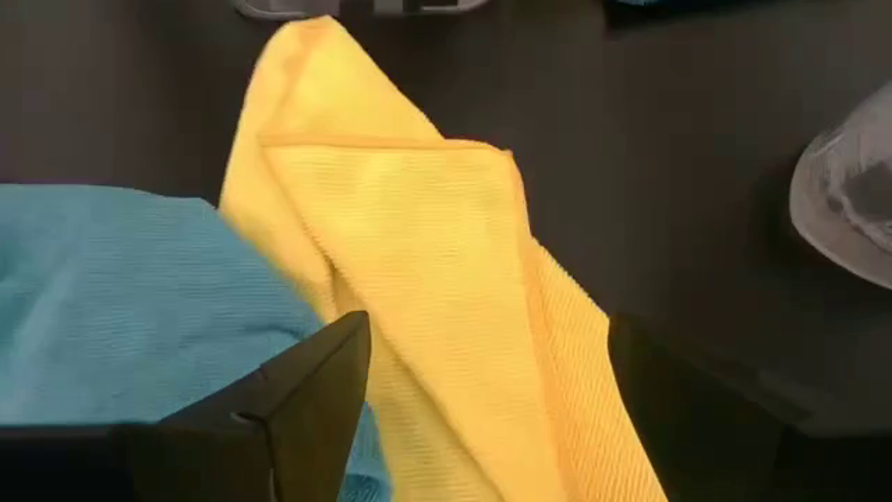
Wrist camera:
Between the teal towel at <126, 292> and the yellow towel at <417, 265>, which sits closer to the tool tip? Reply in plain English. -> The yellow towel is the closer one.
